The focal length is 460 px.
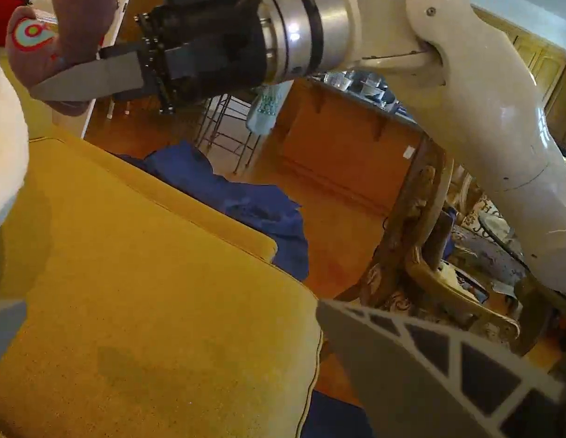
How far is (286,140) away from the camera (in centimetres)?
445.9

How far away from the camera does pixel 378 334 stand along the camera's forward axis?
9.7 centimetres

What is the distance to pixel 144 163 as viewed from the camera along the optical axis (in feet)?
8.787

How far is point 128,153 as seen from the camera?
296.9 centimetres

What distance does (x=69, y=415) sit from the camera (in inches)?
15.35

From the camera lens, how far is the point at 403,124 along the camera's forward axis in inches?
164.58

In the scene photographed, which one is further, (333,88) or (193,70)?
(333,88)

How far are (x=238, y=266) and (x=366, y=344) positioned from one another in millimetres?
690

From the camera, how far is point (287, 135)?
4.445 m

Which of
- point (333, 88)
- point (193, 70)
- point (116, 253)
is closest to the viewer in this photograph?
point (193, 70)

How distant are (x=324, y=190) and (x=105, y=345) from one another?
405.4 centimetres

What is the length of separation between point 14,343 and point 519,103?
0.507 m

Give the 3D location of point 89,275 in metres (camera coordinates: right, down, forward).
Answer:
(-0.238, 0.076, 0.547)

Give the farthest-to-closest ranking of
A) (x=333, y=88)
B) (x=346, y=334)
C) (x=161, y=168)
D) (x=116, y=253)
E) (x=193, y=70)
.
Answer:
(x=333, y=88)
(x=161, y=168)
(x=116, y=253)
(x=193, y=70)
(x=346, y=334)

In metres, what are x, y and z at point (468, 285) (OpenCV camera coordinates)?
(0.634, 0.226, 1.647)

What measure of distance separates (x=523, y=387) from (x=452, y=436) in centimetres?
1.4

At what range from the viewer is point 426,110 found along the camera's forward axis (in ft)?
1.308

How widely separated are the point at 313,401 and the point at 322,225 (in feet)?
6.573

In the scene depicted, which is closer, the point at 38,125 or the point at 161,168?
the point at 38,125

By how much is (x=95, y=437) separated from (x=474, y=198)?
9.573 feet

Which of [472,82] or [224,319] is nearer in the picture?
[472,82]

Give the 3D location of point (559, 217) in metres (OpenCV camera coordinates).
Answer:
(0.262, 0.001, 0.449)

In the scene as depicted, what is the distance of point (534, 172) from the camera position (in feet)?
1.379
